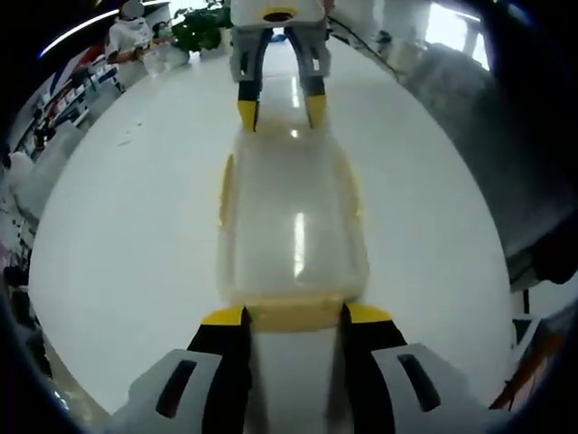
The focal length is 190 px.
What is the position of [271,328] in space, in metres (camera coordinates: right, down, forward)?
(-0.015, 0.074, 0.111)

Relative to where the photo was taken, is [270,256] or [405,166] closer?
[270,256]

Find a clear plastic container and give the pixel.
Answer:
[293, 217]

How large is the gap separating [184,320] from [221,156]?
0.168 metres

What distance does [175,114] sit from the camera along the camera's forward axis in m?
0.265

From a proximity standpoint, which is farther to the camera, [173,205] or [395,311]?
[173,205]

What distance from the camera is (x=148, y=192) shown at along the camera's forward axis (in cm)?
17.8

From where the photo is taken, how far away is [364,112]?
24.1 centimetres

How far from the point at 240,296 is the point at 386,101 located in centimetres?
35.9

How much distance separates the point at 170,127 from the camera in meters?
0.244

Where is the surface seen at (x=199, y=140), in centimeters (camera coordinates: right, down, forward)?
(-12.5, -10.0, 21.5)

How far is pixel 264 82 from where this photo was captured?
30.0 cm

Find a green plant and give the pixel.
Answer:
[199, 26]

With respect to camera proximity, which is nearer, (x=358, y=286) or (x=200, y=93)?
(x=358, y=286)

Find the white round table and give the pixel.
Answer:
[118,235]

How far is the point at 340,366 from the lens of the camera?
0.331 feet

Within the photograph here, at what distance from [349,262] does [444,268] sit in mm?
97

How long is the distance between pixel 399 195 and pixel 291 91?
0.241 meters

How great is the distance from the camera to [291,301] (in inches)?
4.59

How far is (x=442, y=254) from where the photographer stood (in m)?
0.137
